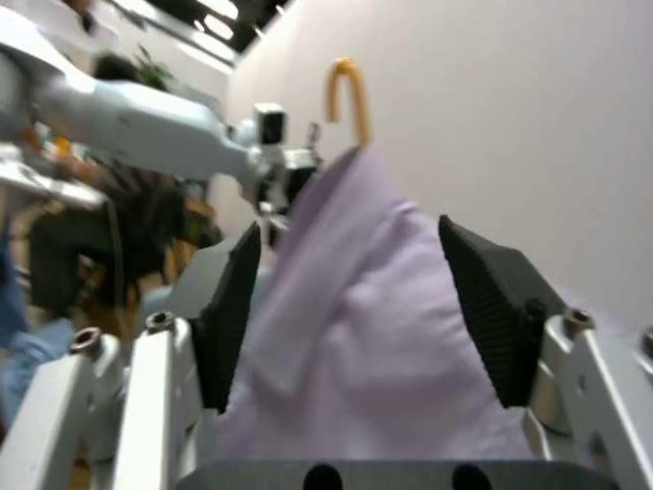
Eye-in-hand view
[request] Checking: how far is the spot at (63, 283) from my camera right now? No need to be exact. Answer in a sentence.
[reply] Its depth is about 5 ft.
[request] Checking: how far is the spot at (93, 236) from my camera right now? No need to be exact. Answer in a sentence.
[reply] Its depth is about 5 ft.
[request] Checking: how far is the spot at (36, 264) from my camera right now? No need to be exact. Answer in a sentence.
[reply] Its depth is about 5 ft.
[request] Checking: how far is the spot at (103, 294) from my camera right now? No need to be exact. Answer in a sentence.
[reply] Its depth is about 6 ft.
